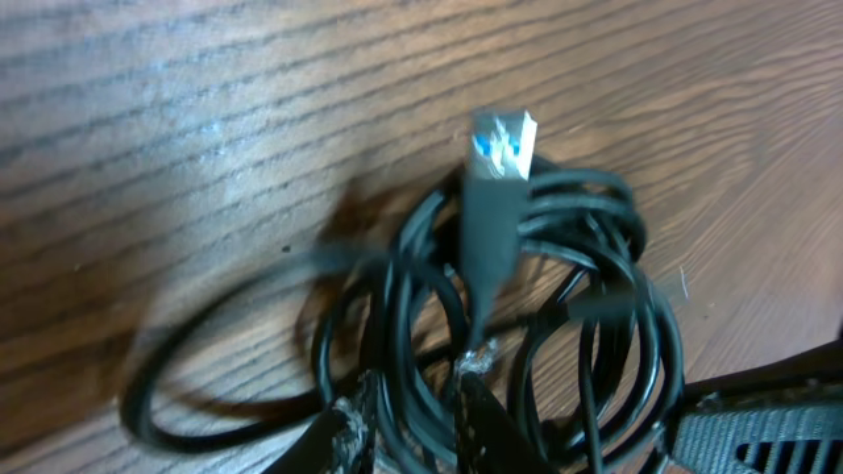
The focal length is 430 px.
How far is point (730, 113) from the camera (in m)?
0.275
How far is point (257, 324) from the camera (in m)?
0.112
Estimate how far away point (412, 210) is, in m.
0.137
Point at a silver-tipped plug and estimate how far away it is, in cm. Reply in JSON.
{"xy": [505, 129], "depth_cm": 11.6}
